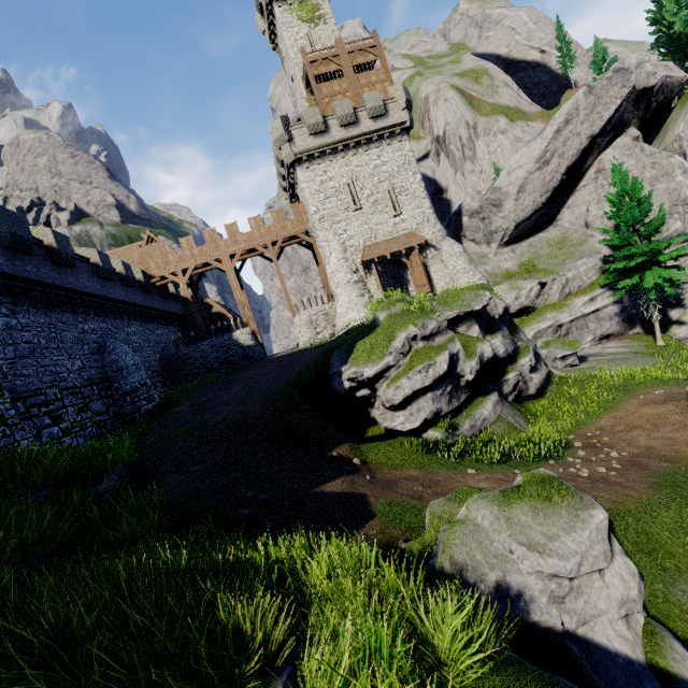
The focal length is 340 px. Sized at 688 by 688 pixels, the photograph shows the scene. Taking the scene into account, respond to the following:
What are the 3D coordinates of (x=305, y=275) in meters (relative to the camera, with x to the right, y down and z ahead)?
(-6.95, -12.43, 62.66)

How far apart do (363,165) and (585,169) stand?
2008 centimetres

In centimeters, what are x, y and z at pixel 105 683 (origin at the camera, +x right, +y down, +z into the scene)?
(-216, 308, 312)

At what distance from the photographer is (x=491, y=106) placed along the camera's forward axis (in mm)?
51562

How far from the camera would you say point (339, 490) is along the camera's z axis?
977 centimetres

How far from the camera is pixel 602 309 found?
27.3 meters

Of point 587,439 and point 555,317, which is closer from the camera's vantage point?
point 587,439

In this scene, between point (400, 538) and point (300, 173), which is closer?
point (400, 538)

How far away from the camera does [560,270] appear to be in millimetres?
29312

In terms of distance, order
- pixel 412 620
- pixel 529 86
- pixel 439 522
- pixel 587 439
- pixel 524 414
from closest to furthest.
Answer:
pixel 412 620 → pixel 439 522 → pixel 587 439 → pixel 524 414 → pixel 529 86

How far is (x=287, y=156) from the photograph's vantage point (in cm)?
2725

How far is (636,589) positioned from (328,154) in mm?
29842

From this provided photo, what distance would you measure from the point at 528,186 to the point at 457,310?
70.3 ft

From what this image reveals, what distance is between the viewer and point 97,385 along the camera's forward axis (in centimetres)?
1903

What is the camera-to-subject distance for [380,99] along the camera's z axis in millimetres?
27297

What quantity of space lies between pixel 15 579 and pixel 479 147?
60.6 m

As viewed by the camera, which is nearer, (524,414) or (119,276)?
(524,414)

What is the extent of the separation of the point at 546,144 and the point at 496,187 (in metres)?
4.90

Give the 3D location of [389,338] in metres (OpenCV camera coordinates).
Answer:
(1.93, -0.25, 14.55)

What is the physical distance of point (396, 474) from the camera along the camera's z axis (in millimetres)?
11977

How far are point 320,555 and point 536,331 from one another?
2862 centimetres

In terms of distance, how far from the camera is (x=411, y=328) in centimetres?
1502

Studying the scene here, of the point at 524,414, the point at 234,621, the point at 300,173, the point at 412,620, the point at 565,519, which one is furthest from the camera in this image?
the point at 300,173
